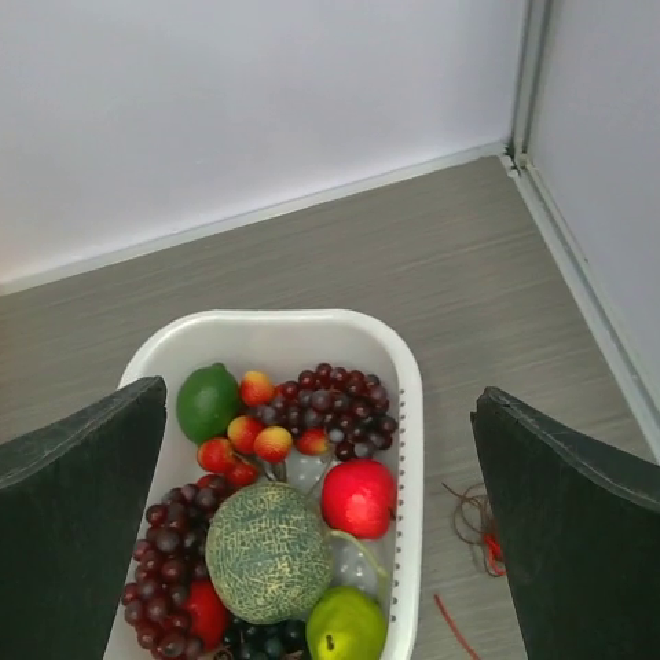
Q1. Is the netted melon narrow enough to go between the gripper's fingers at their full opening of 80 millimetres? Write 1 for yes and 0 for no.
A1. 0

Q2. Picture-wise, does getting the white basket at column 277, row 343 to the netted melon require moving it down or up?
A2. down

